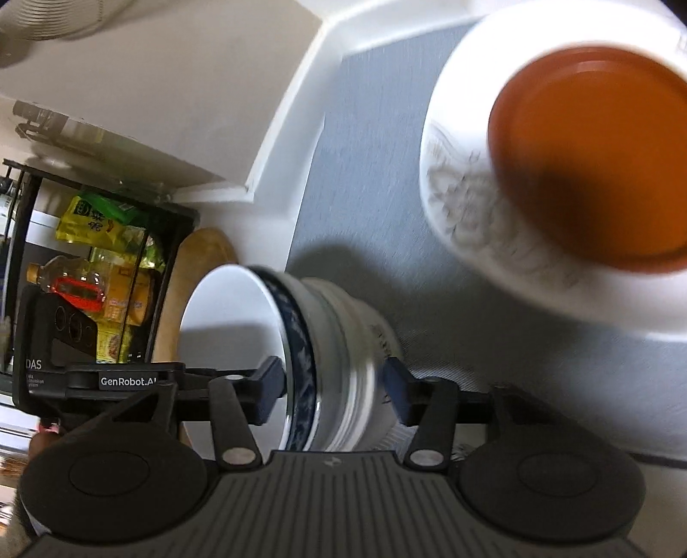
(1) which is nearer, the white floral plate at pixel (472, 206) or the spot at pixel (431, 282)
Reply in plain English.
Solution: Checking the white floral plate at pixel (472, 206) against the spot at pixel (431, 282), the one with less depth is the white floral plate at pixel (472, 206).
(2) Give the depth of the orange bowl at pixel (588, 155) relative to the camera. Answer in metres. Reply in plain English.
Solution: Along the camera's viewing axis, the orange bowl at pixel (588, 155) is 0.118 metres out.
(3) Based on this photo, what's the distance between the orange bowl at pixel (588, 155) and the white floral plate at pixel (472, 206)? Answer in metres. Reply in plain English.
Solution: A string stretched from the orange bowl at pixel (588, 155) to the white floral plate at pixel (472, 206) would measure 0.078 metres.
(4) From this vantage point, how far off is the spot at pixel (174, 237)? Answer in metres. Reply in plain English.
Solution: The spot at pixel (174, 237) is at a depth of 0.506 metres.
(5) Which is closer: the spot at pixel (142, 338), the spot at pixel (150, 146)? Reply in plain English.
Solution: Comparing the spot at pixel (142, 338) and the spot at pixel (150, 146), the smaller distance from the camera belongs to the spot at pixel (150, 146).
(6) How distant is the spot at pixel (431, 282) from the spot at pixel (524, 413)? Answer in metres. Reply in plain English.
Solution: The spot at pixel (431, 282) lies at a distance from the spot at pixel (524, 413) of about 0.126 metres.
